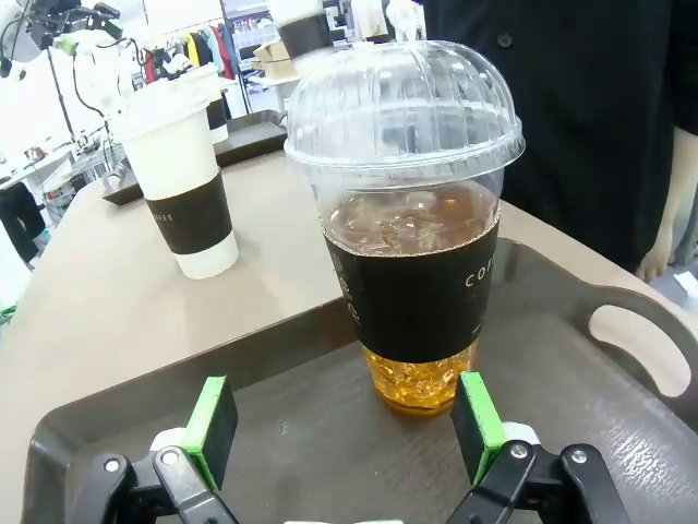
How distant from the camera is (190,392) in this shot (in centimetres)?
23.2

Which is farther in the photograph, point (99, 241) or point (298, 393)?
point (99, 241)

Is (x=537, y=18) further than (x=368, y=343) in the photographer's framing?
Yes

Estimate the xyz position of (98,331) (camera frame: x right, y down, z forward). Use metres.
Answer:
(-0.239, 0.055, 0.321)

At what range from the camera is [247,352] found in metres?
0.242

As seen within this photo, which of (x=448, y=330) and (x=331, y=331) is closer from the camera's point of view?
(x=448, y=330)

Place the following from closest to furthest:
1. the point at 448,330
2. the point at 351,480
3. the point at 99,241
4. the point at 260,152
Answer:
the point at 448,330 → the point at 351,480 → the point at 99,241 → the point at 260,152

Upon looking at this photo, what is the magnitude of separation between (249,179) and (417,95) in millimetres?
500

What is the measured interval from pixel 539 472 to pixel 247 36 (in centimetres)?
581.8

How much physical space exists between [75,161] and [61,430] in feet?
8.624

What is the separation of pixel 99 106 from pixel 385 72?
2.609m

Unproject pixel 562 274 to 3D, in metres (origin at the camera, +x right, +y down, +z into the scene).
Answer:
(0.148, 0.001, 0.250)

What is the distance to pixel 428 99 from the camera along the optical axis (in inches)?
4.38

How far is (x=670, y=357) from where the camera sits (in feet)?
0.635

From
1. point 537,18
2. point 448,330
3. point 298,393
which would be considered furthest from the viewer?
point 537,18

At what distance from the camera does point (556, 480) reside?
8.1 centimetres

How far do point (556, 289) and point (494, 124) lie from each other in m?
0.181

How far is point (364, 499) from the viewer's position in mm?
172

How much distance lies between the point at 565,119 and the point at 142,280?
0.486 metres

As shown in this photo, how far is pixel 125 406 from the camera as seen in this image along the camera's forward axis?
21.9 cm

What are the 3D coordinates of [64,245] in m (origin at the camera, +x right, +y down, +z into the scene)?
(-0.459, -0.045, 0.519)

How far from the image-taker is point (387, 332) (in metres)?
0.165

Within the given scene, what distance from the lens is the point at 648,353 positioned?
0.663 ft
